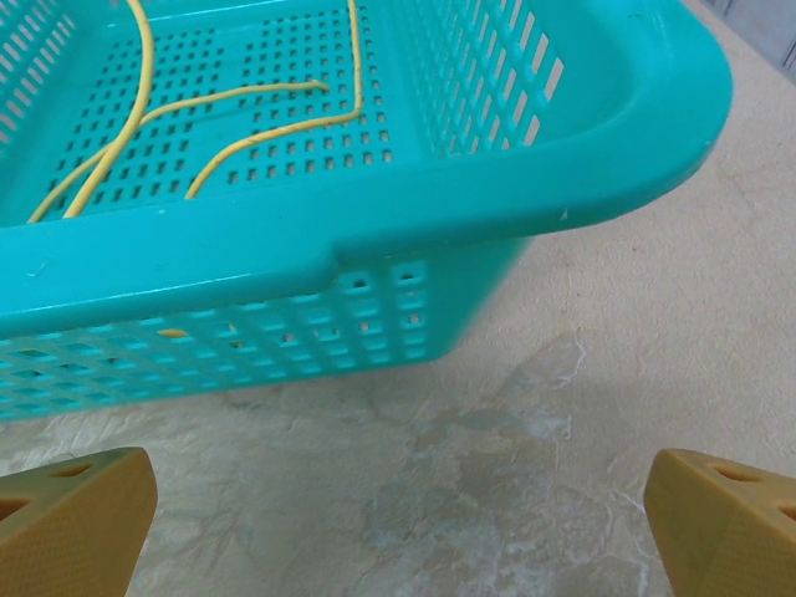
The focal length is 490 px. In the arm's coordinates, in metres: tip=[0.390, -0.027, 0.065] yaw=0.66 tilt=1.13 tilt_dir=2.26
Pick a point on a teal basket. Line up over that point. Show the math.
Teal basket: at (341, 249)
Going straight down, the gripper lands at: (412, 534)
Error right in the image ≈ -0.003 m
Error up in the image ≈ 0.011 m
Image right, in the arm's axes = (cos(yaw), sin(yaw)) = (cos(0.66), sin(0.66)) = (0.790, 0.613)
Image up, in the arm's axes = (-sin(yaw), cos(yaw)) = (-0.613, 0.790)
Move = error right × image right + error up × image up = -0.003 × (0.790, 0.613) + 0.011 × (-0.613, 0.790) = (-0.009, 0.007) m
Goal = tip + move = (0.390, -0.027) + (-0.009, 0.007) = (0.381, -0.020) m
Distance to move = √((-0.009)² + 0.007²) = 0.011 m
Lined up before the move (within 0.02 m)? 0.011 < 0.02, so yes
